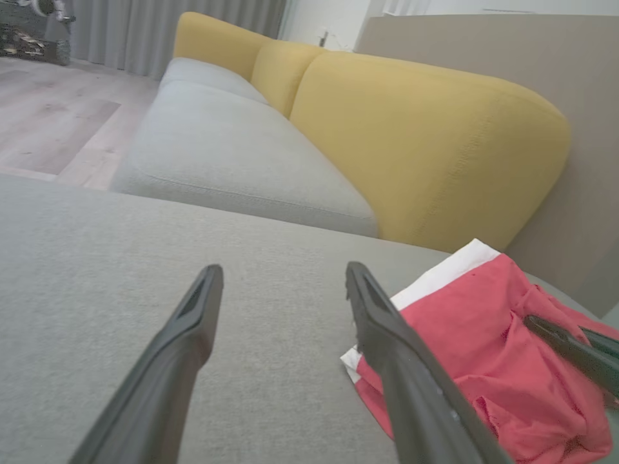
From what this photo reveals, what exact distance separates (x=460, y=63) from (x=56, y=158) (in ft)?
4.866

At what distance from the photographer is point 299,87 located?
1537 mm

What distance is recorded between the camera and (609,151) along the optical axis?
689mm

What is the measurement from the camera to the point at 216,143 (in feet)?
2.237

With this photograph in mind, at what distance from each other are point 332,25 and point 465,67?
52.24 inches

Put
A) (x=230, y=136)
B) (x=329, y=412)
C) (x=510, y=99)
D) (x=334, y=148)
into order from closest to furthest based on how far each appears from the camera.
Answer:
(x=329, y=412) < (x=510, y=99) < (x=230, y=136) < (x=334, y=148)

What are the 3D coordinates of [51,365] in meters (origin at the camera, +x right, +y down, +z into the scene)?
(-0.152, 0.078, 0.166)

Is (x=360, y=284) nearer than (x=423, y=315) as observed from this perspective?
Yes

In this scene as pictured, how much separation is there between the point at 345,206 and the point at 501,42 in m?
0.745

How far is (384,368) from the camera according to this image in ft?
0.260

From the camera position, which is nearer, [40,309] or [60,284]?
[40,309]

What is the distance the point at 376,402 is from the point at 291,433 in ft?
0.222

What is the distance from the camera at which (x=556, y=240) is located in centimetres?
74.7

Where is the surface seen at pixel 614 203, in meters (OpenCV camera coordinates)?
(0.618, -0.058, 0.666)

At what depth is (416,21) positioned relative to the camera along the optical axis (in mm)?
1334

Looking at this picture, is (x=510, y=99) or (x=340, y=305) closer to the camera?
(x=340, y=305)

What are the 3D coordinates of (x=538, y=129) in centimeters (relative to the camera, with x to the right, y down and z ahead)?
(44.8, -20.2, 65.1)

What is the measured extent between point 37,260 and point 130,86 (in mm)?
2892

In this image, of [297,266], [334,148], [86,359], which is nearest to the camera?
[86,359]

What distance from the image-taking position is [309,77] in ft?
4.671

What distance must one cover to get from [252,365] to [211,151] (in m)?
0.522

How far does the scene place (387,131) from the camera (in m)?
0.846

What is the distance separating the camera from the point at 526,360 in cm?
24.0
